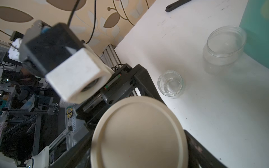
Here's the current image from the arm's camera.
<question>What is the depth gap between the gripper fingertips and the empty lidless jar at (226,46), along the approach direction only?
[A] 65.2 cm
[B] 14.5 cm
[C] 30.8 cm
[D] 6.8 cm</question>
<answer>[B] 14.5 cm</answer>
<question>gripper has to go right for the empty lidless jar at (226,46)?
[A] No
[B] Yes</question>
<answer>[B] Yes</answer>
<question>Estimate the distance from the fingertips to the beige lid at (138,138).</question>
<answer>1.7 cm</answer>
